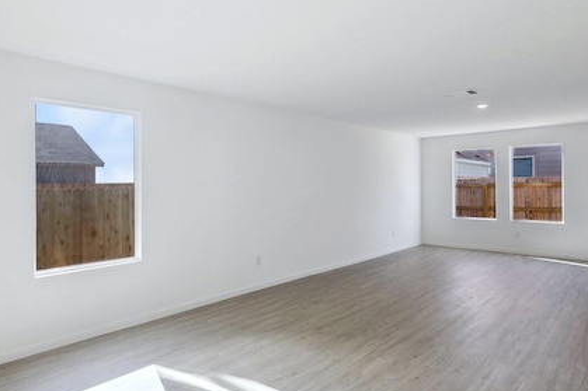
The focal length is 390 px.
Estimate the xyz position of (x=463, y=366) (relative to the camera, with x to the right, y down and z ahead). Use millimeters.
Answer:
(1237, 1238, 2848)

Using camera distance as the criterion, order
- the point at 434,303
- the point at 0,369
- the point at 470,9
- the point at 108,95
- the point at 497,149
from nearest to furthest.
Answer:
the point at 470,9 → the point at 0,369 → the point at 108,95 → the point at 434,303 → the point at 497,149

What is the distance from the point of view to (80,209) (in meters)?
3.67

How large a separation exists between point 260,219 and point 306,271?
4.11 ft

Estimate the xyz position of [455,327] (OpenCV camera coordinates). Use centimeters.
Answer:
(150, 122, 362)

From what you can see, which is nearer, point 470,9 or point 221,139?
point 470,9

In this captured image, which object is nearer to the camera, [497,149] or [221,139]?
[221,139]

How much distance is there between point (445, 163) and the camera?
8096mm

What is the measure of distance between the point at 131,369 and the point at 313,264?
336cm

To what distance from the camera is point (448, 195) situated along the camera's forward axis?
318 inches

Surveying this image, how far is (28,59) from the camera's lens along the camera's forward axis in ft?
10.5

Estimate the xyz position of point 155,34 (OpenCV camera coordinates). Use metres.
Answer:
(-0.96, -1.13, 2.74)

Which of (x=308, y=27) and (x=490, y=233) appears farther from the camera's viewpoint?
(x=490, y=233)

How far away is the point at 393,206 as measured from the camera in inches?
299

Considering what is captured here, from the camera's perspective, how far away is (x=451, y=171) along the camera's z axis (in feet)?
26.3

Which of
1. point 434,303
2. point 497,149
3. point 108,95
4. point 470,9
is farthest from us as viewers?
point 497,149

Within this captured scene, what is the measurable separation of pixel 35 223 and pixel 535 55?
4273 millimetres

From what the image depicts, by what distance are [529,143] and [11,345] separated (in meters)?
7.81

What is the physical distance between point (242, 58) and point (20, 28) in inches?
59.3

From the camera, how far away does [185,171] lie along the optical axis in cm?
428

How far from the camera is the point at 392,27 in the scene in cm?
255

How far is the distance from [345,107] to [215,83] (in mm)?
1903

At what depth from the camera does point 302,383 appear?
106 inches
